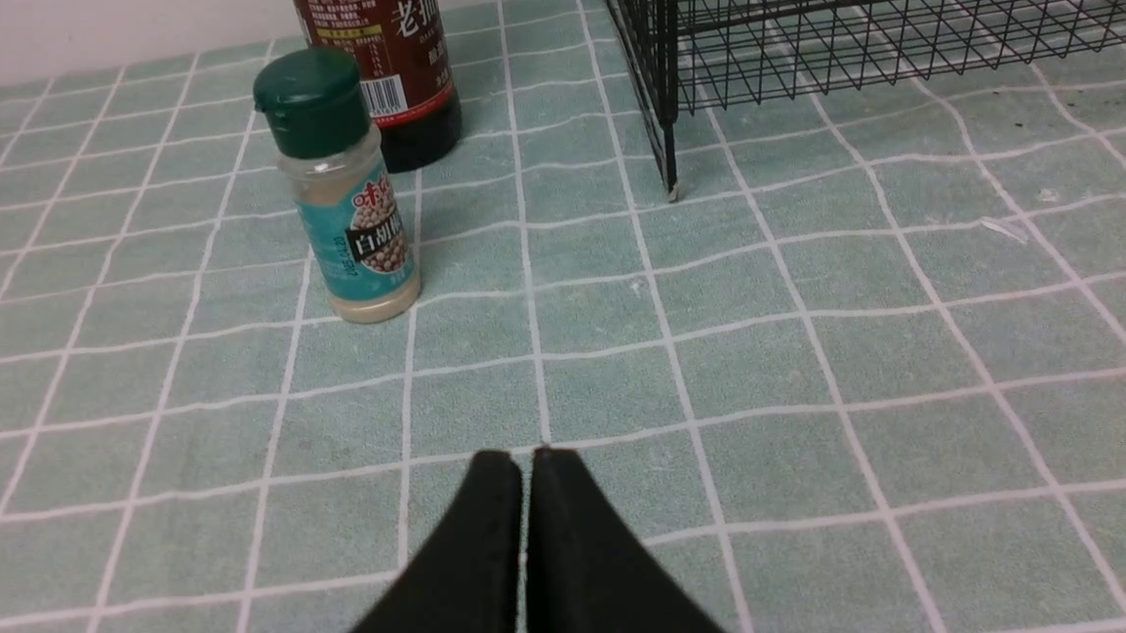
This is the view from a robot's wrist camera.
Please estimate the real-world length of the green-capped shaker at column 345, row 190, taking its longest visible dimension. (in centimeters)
11
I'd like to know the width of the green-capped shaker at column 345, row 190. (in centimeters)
3
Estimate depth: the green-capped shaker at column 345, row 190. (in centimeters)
31
